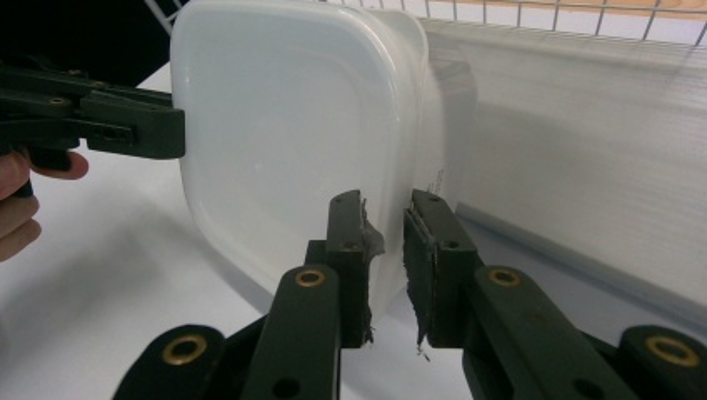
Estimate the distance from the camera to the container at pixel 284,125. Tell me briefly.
About 14.1 centimetres.
